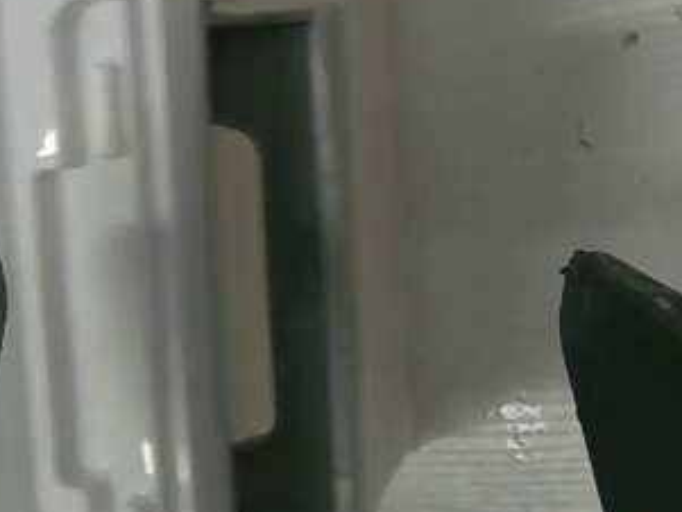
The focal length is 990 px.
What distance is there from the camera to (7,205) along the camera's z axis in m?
0.171

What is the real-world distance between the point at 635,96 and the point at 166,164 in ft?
0.512

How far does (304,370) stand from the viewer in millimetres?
175

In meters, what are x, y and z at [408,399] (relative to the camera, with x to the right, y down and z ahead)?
(0.021, 0.044, 0.314)

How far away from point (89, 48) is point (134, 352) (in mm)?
51

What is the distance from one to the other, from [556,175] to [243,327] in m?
0.140

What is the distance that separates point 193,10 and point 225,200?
32 millimetres

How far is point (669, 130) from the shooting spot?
0.869ft

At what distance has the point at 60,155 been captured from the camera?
0.524 feet

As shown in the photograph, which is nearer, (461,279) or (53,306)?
(53,306)

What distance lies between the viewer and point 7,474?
180mm

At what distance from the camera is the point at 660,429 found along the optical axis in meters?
0.114

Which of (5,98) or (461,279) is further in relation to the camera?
(461,279)

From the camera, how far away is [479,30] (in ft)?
0.931

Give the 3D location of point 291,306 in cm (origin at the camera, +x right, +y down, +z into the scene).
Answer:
(-0.9, 0.9, 17.4)

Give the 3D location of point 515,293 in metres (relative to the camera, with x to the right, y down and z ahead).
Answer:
(0.051, 0.010, 0.294)

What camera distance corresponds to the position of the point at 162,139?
0.158 meters

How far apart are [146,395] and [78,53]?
5.8cm

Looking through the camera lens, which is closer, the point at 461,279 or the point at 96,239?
the point at 96,239

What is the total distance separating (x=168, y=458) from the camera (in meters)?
0.168

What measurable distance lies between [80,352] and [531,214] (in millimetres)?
157
